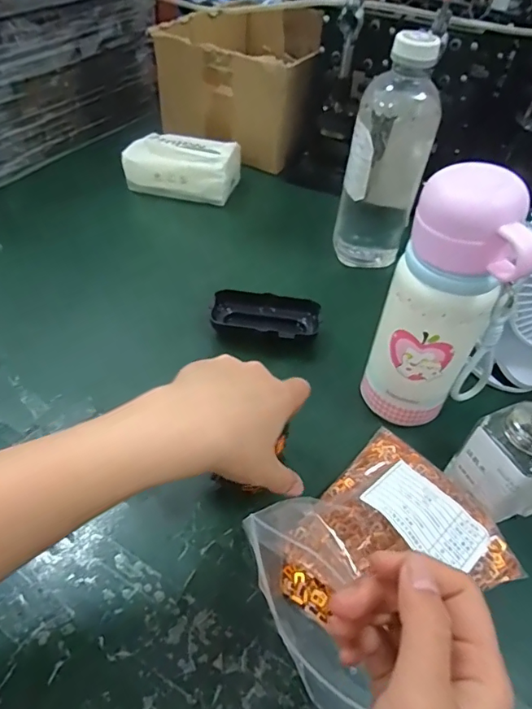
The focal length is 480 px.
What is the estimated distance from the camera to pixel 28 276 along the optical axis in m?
0.612

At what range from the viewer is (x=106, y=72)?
735mm

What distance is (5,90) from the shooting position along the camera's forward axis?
2.014ft

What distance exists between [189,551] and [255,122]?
0.583 metres

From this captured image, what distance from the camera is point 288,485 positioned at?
13.03 inches

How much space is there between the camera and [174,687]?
0.291 metres

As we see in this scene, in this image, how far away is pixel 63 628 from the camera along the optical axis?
12.10 inches

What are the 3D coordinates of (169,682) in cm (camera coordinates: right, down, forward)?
(-5.8, 19.9, 29.2)

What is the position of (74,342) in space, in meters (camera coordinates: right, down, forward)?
(-0.246, -0.015, 0.620)

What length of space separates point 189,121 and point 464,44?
381 millimetres

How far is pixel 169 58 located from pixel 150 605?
700 mm

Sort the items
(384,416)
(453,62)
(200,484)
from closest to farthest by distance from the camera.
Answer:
(200,484)
(384,416)
(453,62)

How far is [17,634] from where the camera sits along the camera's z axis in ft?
0.994

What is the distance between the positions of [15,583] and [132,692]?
0.106 meters

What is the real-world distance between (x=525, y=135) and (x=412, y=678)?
80.6 centimetres

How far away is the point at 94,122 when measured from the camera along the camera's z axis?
2.462 ft

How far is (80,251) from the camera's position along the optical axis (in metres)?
0.643

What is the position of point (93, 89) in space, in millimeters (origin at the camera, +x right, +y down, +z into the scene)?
(-259, -398, 727)

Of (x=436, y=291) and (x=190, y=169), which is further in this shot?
(x=190, y=169)

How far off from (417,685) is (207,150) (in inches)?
24.68

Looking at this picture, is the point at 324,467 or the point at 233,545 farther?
the point at 324,467

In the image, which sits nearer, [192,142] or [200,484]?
[200,484]

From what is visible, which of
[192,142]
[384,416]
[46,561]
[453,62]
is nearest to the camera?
[46,561]
